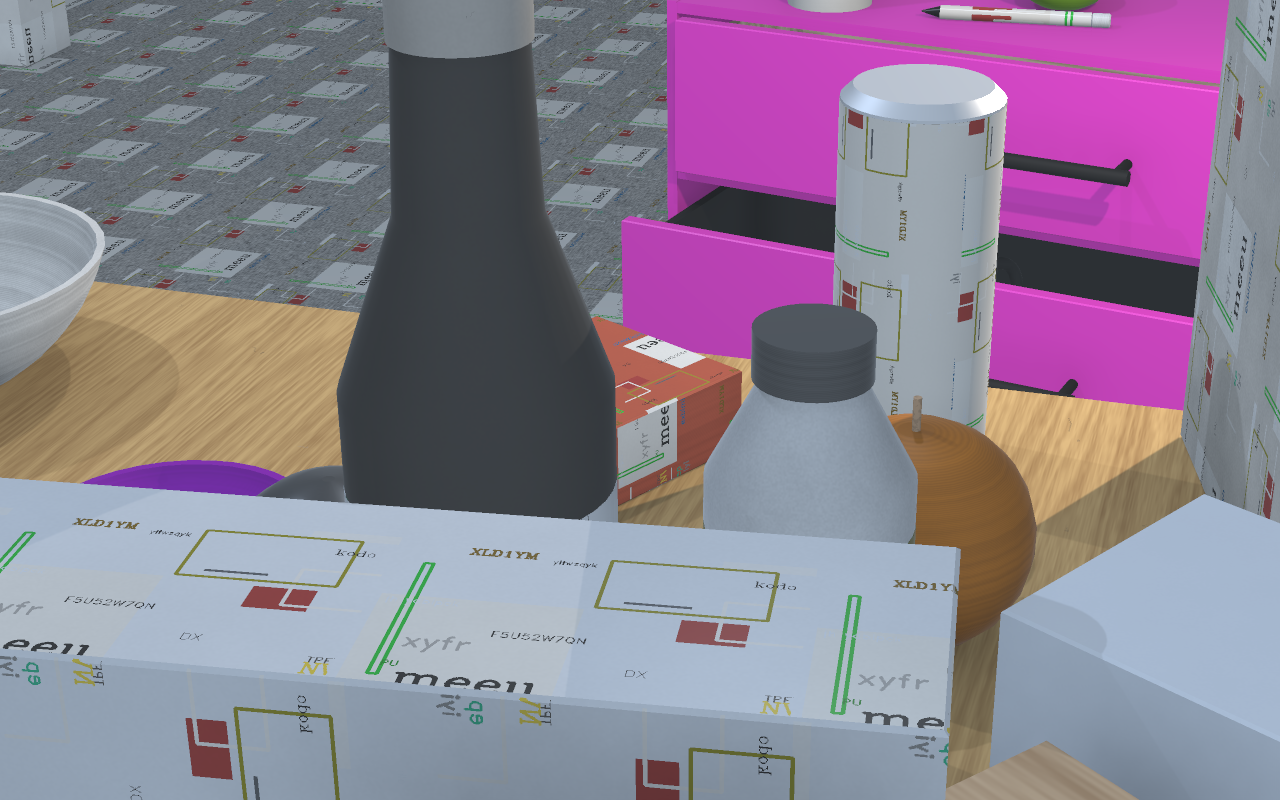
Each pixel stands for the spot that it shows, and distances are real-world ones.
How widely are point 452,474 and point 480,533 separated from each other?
0.238 ft

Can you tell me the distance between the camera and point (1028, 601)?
50.0cm

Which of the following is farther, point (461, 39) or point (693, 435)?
point (693, 435)

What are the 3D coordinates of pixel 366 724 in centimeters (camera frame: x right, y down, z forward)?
(-4.1, 4.9, 31.4)

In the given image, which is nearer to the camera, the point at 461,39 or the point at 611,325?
the point at 461,39

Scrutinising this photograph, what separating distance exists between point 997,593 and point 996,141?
15.4 cm

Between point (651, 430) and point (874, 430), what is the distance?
0.199m

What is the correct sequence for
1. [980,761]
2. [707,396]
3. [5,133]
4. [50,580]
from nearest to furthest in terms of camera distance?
[50,580] → [980,761] → [707,396] → [5,133]

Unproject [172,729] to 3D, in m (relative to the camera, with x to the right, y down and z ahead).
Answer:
(-0.072, 0.051, 0.321)

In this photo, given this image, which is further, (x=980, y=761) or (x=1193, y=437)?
(x=1193, y=437)

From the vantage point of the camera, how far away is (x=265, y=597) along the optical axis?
33.4 centimetres

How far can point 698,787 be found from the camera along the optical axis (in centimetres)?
30.9

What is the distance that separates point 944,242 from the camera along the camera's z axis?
65.5 centimetres

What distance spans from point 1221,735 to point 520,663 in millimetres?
207

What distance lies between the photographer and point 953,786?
463mm

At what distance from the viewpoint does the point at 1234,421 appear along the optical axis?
2.136 feet

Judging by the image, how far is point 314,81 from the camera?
381.7 cm

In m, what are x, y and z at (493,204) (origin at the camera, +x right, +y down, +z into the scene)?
(-0.029, -0.039, 0.415)

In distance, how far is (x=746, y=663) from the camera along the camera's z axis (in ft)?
1.033

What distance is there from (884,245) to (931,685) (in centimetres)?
36.3

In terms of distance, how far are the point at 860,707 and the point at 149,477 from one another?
0.419 metres

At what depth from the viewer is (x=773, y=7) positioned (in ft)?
5.213

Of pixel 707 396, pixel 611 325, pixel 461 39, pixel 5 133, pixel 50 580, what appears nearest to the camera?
pixel 50 580
